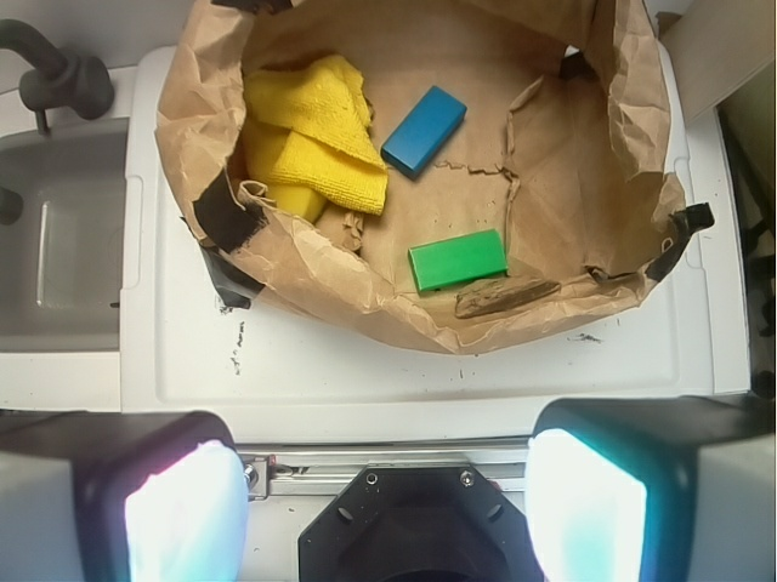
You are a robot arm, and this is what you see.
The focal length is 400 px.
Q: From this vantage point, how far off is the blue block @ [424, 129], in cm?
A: 27.0 centimetres
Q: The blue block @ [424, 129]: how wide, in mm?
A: 32 millimetres
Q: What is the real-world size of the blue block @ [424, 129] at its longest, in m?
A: 0.064 metres
